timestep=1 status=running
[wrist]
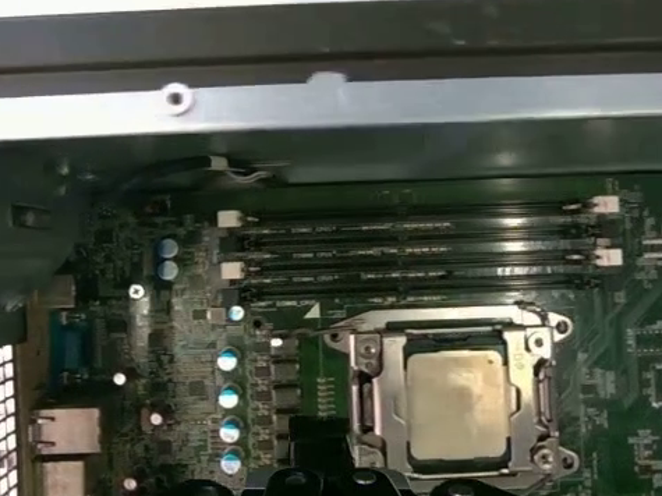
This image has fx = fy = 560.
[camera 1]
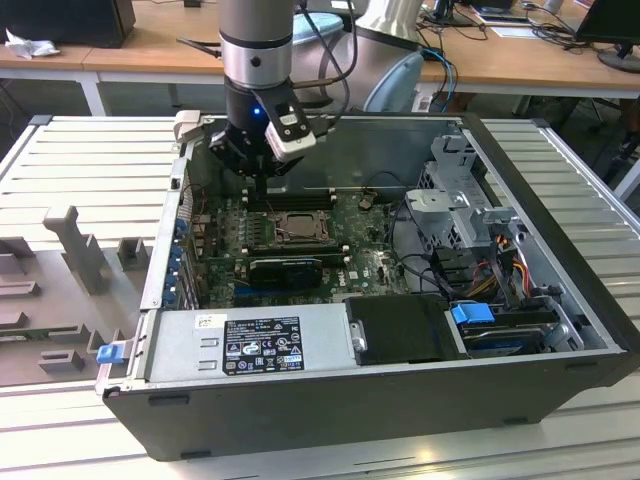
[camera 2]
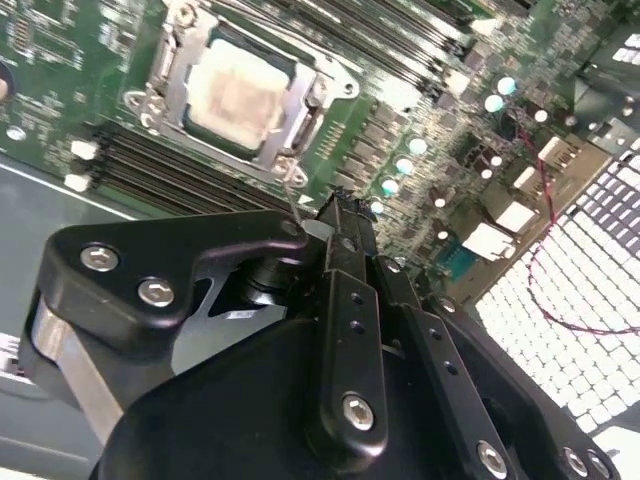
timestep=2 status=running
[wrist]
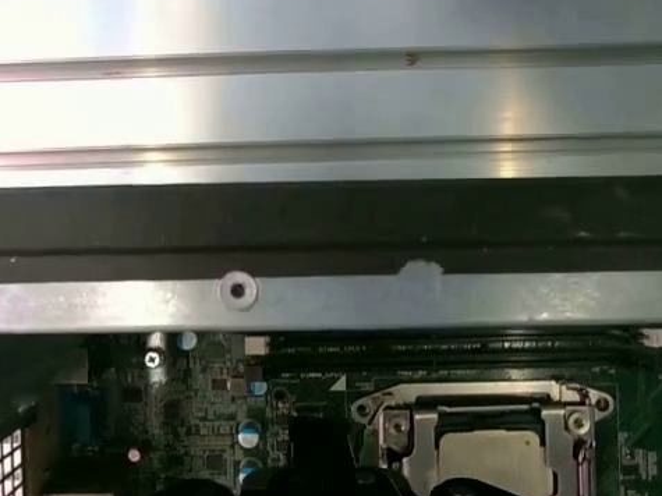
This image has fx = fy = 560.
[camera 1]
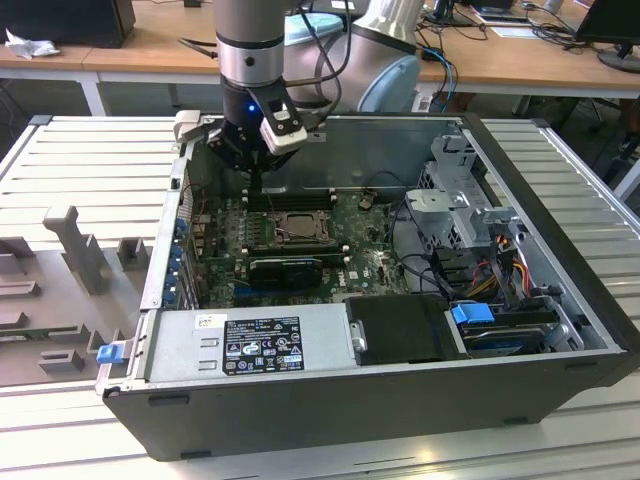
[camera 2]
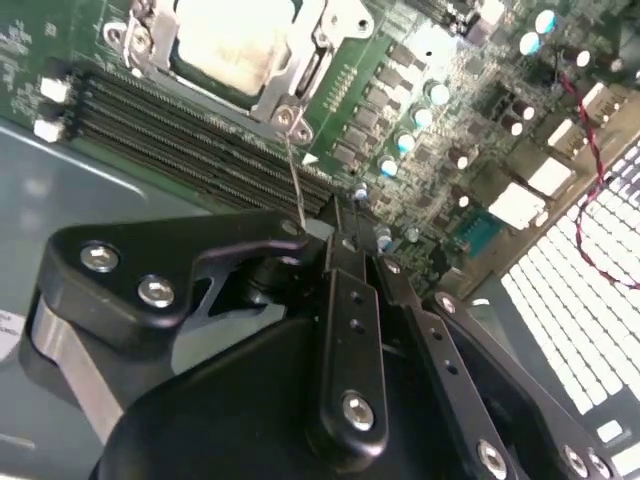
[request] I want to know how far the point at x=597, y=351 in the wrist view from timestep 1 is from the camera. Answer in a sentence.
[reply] The z-distance from the camera to the point at x=597, y=351 in the wrist view from timestep 1 is 9.4 inches.
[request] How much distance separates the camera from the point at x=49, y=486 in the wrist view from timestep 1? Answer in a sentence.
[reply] The picture puts the point at x=49, y=486 in the wrist view from timestep 1 at a depth of 7.7 inches.
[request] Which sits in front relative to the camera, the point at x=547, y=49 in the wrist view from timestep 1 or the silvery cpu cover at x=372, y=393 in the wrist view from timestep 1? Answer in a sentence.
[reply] From the camera's viewpoint, the closer of the point at x=547, y=49 in the wrist view from timestep 1 and the silvery cpu cover at x=372, y=393 in the wrist view from timestep 1 is the point at x=547, y=49 in the wrist view from timestep 1.
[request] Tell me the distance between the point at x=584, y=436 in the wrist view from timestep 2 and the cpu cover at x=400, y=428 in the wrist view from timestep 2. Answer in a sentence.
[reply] The direct distance between the point at x=584, y=436 in the wrist view from timestep 2 and the cpu cover at x=400, y=428 in the wrist view from timestep 2 works out to 2.8 inches.
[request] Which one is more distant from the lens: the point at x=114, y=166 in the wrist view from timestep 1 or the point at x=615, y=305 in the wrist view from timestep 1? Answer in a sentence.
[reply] Between the point at x=114, y=166 in the wrist view from timestep 1 and the point at x=615, y=305 in the wrist view from timestep 1, the one lying at greater depth is the point at x=615, y=305 in the wrist view from timestep 1.
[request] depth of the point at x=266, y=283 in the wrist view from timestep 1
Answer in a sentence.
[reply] The point at x=266, y=283 in the wrist view from timestep 1 lies at roughly 8.9 inches from the camera.
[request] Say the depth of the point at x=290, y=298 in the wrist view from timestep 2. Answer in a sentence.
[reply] The point at x=290, y=298 in the wrist view from timestep 2 lies at roughly 2.7 inches from the camera.
